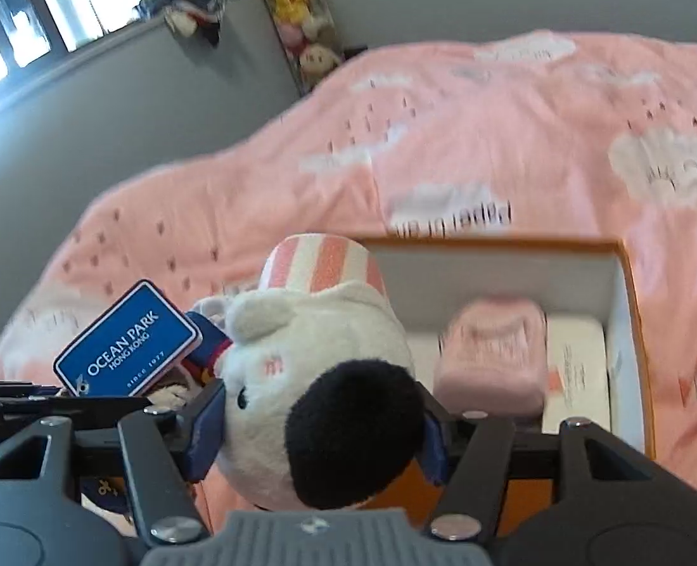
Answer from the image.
Seen from the camera, pixel (46, 372) lies at a depth of 16.0 inches.
Seen from the camera, pixel (589, 455) lies at a depth of 3.1 inches.
Seen from the camera, pixel (623, 28) lies at a depth of 56.4 inches.
Seen from the camera, pixel (673, 181) lies at a depth of 19.7 inches.
Seen from the camera, pixel (149, 523) lies at a depth of 2.2 inches.
Seen from the camera, pixel (613, 18) lies at a depth of 56.0 inches.
